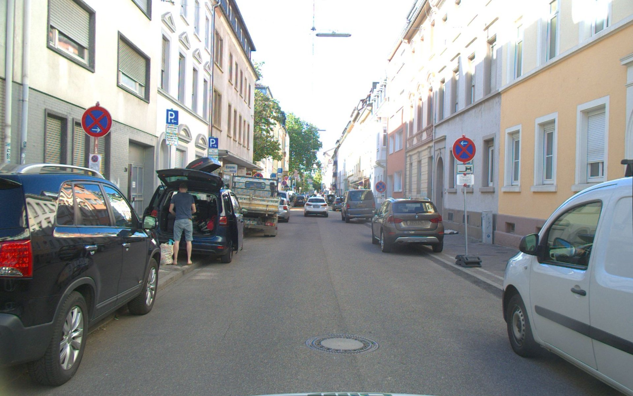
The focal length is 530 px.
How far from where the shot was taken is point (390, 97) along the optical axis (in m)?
41.9

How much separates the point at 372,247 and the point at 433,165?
11.3 m

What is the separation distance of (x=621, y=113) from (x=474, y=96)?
34.0 feet

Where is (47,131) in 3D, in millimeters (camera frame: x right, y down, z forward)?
(-5899, -1303, 11458)

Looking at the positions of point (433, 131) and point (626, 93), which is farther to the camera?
point (433, 131)

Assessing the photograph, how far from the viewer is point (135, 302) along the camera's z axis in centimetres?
681

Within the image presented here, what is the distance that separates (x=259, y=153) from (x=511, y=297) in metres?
52.5

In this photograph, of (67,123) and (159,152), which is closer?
(67,123)

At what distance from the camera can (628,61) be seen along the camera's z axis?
10397mm

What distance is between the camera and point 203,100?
27545 mm

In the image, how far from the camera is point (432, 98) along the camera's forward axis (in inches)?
1104

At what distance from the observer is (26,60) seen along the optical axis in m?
10.3

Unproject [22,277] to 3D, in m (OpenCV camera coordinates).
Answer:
(-2.05, 0.54, 3.64)

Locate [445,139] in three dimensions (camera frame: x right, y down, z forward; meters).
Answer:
(5.80, -2.45, 24.85)

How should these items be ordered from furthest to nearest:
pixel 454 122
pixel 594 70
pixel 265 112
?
pixel 265 112
pixel 454 122
pixel 594 70

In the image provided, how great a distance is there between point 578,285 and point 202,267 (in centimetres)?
880

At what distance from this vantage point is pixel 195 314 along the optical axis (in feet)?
22.8

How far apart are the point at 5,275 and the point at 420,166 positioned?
28940mm

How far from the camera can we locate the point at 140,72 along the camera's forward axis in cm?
1790

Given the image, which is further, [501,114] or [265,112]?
[265,112]

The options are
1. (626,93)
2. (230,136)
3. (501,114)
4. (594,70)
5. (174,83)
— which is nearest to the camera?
(626,93)

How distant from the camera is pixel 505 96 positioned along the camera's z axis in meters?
17.3

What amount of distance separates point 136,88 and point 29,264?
15.0 metres
